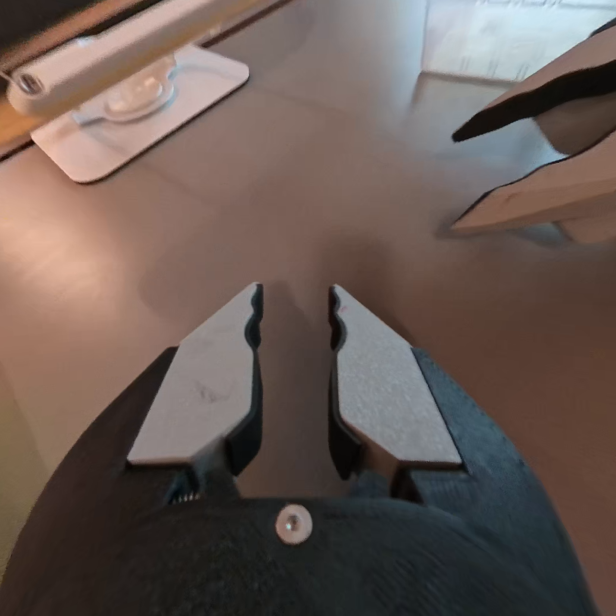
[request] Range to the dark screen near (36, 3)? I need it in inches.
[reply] 7.4 inches
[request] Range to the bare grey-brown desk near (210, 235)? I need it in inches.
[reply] 9.2 inches
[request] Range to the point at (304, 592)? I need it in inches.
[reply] 1.6 inches
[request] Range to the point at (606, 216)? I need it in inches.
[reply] 5.8 inches
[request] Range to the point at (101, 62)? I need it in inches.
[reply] 7.9 inches
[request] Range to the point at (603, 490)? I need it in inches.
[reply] 5.2 inches
